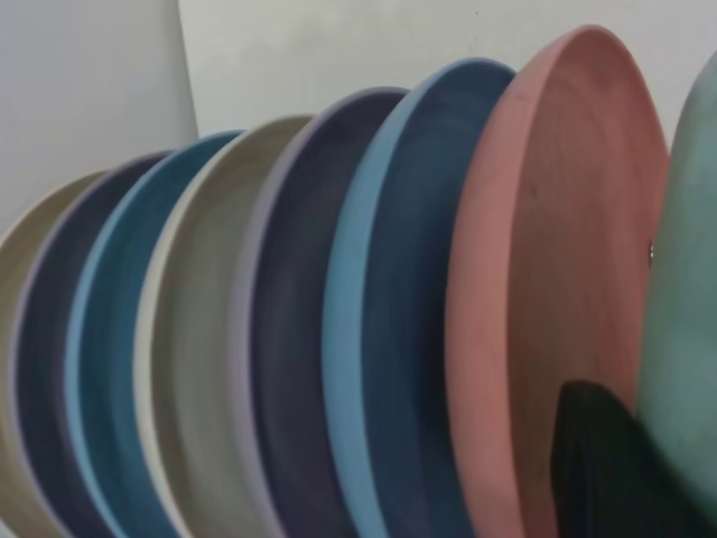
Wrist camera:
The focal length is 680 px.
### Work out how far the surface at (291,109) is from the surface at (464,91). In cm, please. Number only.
20.6

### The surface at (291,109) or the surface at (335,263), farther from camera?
surface at (291,109)

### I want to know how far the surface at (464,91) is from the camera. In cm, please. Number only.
22.2

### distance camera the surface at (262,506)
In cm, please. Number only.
19.1

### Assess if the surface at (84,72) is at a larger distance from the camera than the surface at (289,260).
yes

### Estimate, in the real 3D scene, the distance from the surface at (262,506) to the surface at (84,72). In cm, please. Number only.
32.7

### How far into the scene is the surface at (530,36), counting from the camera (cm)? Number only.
33.7

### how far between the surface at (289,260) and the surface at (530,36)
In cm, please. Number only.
20.4

